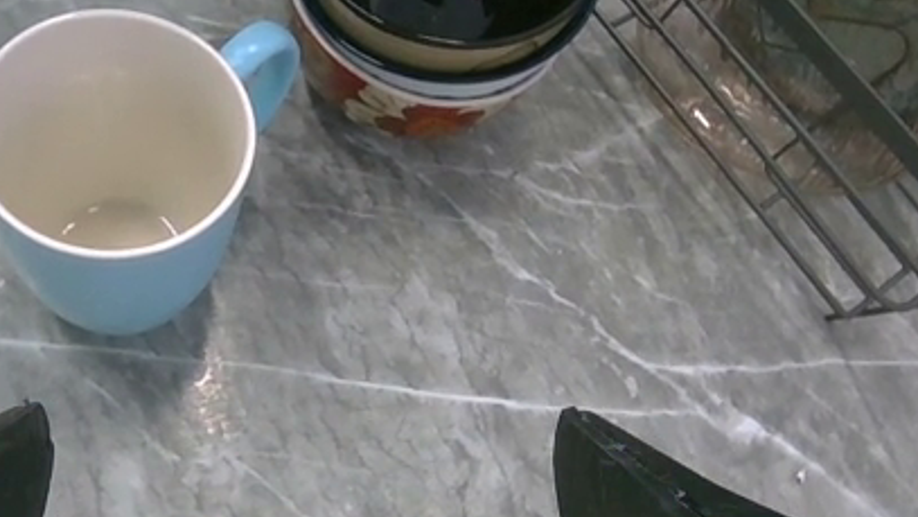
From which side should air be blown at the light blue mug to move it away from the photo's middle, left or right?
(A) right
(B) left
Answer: A
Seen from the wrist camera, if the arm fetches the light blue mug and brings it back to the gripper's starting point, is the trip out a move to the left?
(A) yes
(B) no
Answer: A
